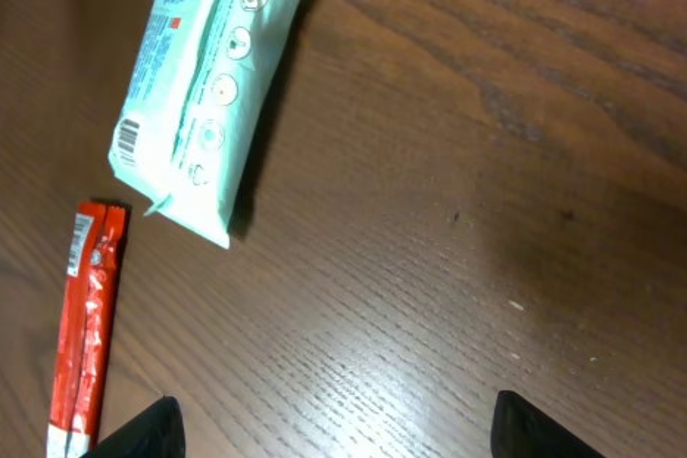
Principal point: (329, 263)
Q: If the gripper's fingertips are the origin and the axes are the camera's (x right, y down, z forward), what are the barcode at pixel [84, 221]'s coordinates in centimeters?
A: (-13.1, -5.7, 15.9)
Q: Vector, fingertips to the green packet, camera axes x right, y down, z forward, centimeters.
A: (-4.9, -13.0, 10.7)
